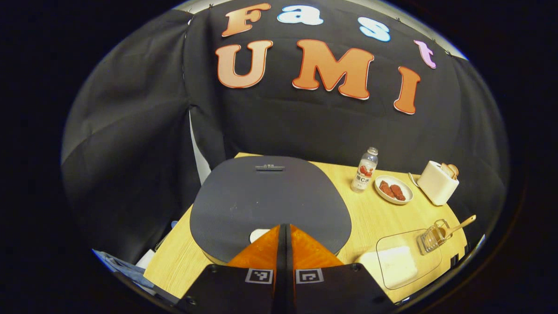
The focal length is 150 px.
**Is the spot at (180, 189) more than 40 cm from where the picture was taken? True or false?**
true

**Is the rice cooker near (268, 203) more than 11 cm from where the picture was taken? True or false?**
true

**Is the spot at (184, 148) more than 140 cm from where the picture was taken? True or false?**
false

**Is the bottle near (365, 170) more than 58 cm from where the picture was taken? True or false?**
false

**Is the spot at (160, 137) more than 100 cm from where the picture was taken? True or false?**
false

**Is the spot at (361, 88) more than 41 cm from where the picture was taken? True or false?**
true

